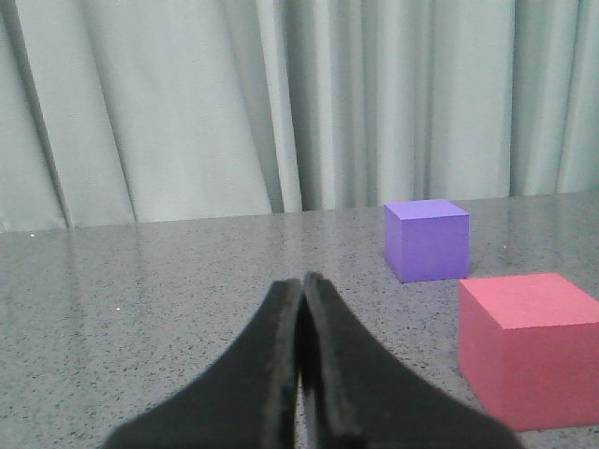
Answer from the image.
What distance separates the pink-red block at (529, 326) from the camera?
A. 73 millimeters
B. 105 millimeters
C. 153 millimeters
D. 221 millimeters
D. 221 millimeters
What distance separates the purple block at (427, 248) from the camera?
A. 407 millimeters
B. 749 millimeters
A. 407 millimeters
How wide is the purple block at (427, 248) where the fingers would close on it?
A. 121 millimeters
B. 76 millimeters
B. 76 millimeters
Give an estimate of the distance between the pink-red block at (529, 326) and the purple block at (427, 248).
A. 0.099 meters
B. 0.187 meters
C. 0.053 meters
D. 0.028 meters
B. 0.187 meters
